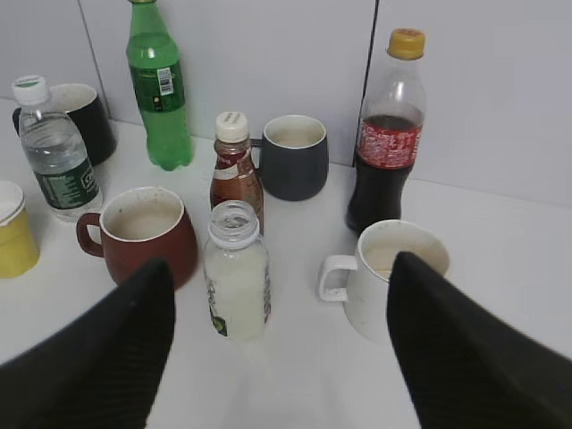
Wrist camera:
**Express the bottle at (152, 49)'s location in a fingertip-centered frame whose axes match the camera (x right, y up, z forward). Units: cm.**
(-14.9, 18.9, 36.6)

**Using the camera's axis convention (x right, y up, z forward), give the vector in cm that goes from the gripper's fingertips to the yellow cup.**
(-26.4, -2.4, 31.6)

